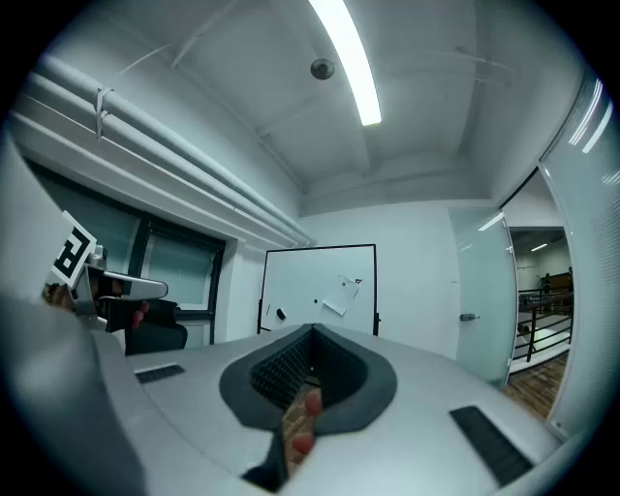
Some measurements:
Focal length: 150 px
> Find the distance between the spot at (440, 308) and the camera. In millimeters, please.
The camera is 1303 millimeters from the spot at (440, 308).
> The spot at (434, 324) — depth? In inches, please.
Approximately 50.5 inches.
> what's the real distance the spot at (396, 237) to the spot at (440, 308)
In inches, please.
About 40.3 inches.
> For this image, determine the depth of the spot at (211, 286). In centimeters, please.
Maybe 146.7 centimeters.
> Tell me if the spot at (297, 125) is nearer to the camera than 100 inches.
Yes.
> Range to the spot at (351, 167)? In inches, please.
Estimated at 91.7 inches.
